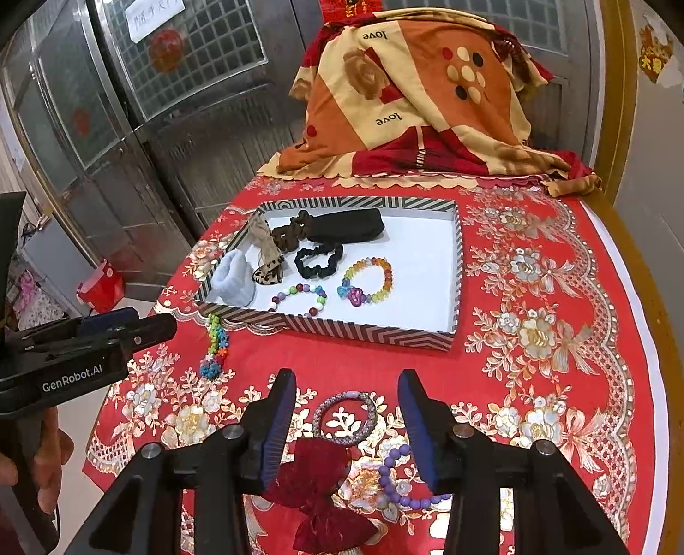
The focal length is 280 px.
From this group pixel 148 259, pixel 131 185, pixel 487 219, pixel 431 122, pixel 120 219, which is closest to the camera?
pixel 487 219

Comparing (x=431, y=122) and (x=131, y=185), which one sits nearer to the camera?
(x=431, y=122)

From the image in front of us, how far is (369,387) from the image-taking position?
263mm

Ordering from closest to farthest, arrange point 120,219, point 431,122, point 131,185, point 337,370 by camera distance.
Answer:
point 337,370, point 431,122, point 131,185, point 120,219

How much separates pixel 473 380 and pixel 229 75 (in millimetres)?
1017

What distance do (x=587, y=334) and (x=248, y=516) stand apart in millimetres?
415

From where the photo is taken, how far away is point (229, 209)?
566mm

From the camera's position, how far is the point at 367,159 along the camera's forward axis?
21.64 inches

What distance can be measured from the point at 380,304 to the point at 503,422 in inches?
7.40

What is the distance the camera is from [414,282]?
340 mm

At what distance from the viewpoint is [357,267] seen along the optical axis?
0.371 metres

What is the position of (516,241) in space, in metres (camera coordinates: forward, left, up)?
(0.359, -0.254, 0.058)

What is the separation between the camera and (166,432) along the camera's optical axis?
259 millimetres

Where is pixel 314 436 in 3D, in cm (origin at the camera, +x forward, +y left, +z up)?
(23.4, 2.6, -14.7)

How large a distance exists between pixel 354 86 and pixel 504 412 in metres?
0.665

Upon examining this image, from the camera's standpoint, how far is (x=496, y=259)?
1.128 feet

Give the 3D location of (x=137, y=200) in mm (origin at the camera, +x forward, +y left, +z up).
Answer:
(1177, 1064, 435)

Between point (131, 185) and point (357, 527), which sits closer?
point (357, 527)

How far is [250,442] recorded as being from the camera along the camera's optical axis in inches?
2.88

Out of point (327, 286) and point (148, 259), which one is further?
point (148, 259)

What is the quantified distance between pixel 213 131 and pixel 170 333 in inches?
38.69

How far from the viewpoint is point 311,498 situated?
0.594 feet

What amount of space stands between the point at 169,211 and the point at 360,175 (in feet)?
3.477
